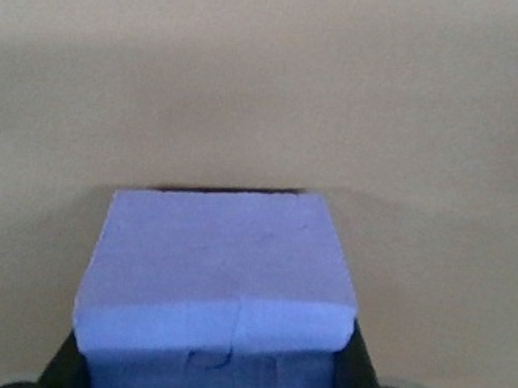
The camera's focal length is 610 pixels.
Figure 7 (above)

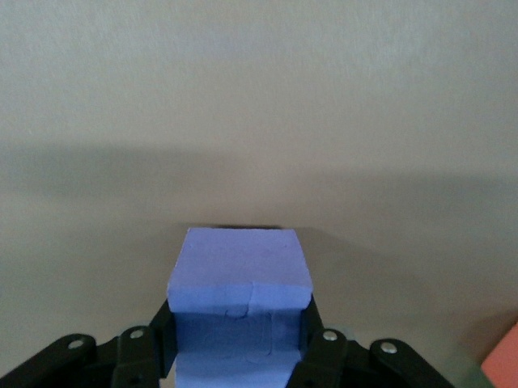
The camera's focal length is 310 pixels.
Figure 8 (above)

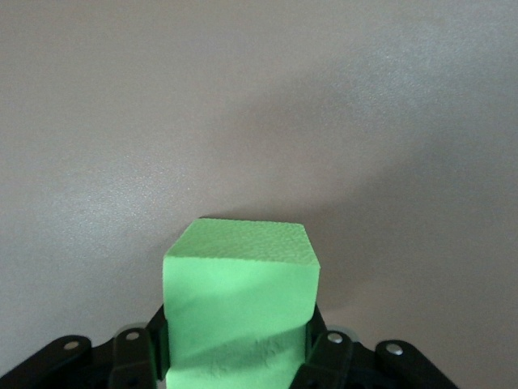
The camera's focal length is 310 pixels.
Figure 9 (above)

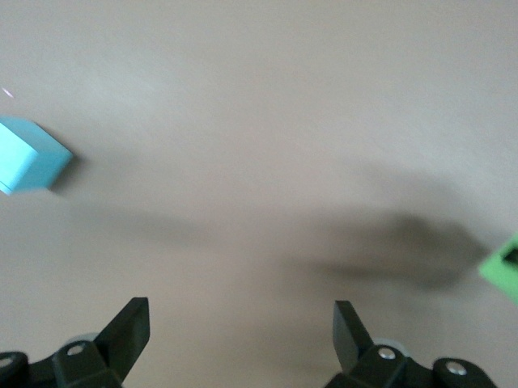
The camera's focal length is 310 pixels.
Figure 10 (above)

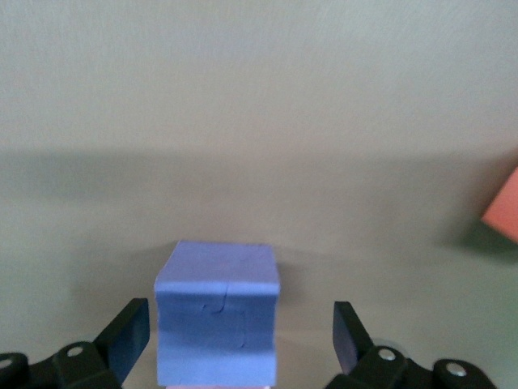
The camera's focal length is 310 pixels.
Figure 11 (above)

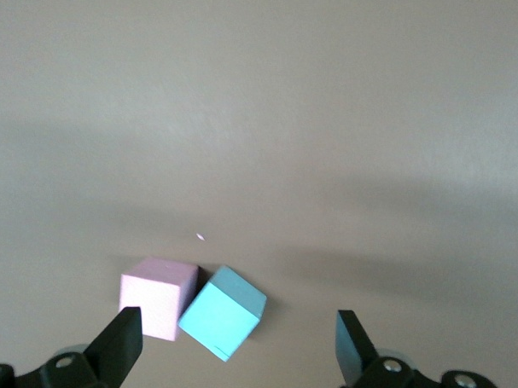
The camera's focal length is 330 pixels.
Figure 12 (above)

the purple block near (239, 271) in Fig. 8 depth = 13.7 cm
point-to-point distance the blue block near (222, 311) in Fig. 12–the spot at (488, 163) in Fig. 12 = 30.2 cm
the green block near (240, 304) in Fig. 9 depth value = 12.3 cm
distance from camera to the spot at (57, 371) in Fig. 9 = 9.5 cm
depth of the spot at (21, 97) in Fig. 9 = 16.9 cm
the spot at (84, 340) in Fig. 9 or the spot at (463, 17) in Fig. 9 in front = The spot at (84, 340) in Fig. 9
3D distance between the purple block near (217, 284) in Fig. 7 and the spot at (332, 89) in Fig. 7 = 7.4 cm
